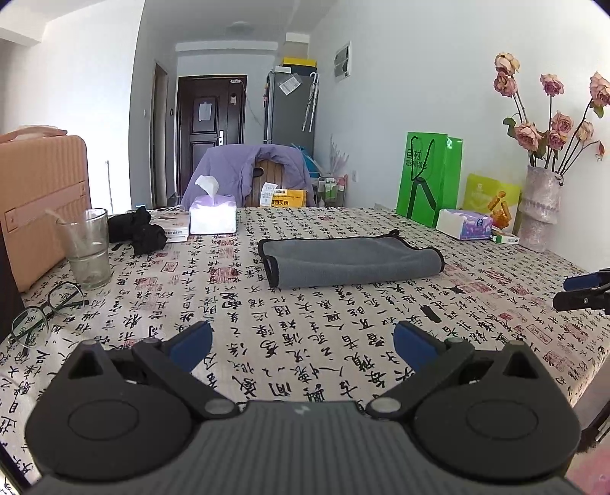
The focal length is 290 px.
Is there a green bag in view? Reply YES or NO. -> YES.
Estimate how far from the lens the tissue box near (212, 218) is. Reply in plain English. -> 58.4 centimetres, roughly.
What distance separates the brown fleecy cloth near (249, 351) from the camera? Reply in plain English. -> I can't see the brown fleecy cloth here.
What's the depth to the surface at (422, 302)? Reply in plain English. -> The depth is 37.8 centimetres.
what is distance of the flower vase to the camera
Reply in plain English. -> It's 59.7 centimetres away.
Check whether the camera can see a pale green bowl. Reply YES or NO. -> NO.
